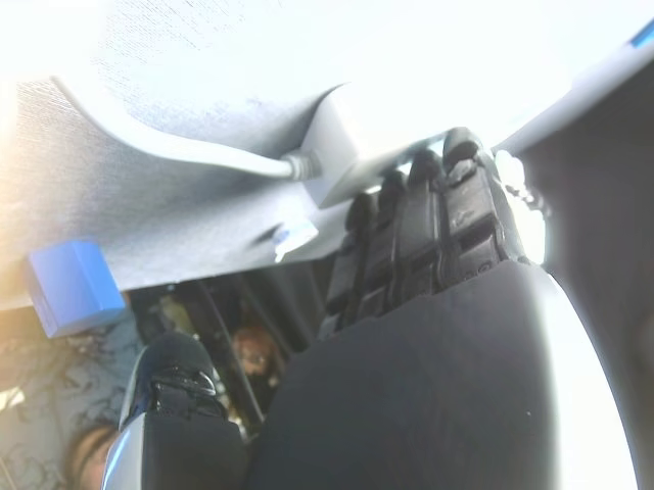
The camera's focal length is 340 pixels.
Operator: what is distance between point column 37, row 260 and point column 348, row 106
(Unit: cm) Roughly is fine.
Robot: Roughly 15 centimetres in a straight line.
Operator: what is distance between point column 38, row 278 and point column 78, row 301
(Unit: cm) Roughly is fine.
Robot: Roughly 2 centimetres in a straight line.
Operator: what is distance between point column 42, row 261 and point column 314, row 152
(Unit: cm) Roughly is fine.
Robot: Roughly 13 centimetres in a straight line.
